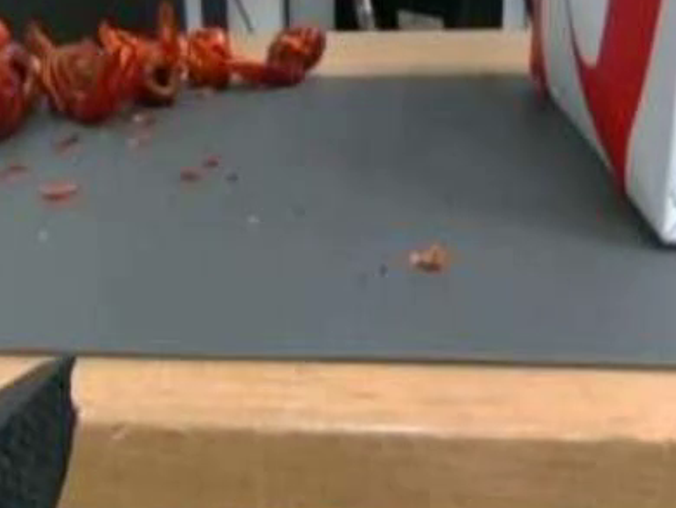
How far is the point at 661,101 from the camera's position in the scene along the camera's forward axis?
0.985 ft

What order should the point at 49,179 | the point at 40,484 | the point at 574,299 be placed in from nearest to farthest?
the point at 40,484 < the point at 574,299 < the point at 49,179

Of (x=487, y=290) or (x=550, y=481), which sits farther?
(x=487, y=290)

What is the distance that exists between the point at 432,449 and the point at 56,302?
5.57 inches

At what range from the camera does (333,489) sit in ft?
0.679

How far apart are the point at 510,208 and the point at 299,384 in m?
0.148

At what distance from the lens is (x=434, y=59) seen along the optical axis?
26.28 inches

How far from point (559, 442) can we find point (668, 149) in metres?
0.128

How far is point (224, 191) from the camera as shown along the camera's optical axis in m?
0.377

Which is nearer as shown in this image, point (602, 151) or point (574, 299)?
point (574, 299)

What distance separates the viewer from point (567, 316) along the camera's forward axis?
25.1cm

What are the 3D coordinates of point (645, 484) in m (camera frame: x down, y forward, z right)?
(0.041, 0.196, 0.073)

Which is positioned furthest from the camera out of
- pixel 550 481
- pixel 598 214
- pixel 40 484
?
pixel 598 214

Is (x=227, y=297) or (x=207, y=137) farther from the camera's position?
(x=207, y=137)

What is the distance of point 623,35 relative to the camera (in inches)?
13.34

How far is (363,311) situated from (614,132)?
147 mm

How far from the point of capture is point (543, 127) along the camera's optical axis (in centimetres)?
45.7

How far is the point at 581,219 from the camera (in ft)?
1.068

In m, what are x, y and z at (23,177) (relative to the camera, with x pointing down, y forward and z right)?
(-0.027, 0.410, -0.151)

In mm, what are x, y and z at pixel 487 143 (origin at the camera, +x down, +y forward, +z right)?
(-42, 433, 77)

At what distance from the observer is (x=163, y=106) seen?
54.5 cm

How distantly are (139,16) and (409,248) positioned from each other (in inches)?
20.99

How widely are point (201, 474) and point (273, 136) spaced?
0.269 m
